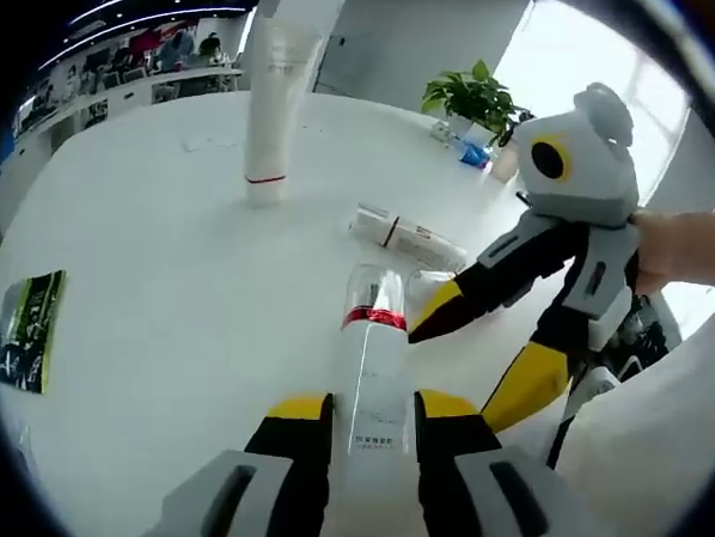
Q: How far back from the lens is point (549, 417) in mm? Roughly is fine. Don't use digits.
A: One hundred fifty-nine millimetres.
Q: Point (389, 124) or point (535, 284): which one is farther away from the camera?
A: Point (389, 124).
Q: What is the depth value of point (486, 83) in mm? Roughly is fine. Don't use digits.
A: Six hundred fifty millimetres.
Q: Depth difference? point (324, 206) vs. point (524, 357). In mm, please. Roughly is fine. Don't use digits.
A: One hundred ninety-two millimetres.
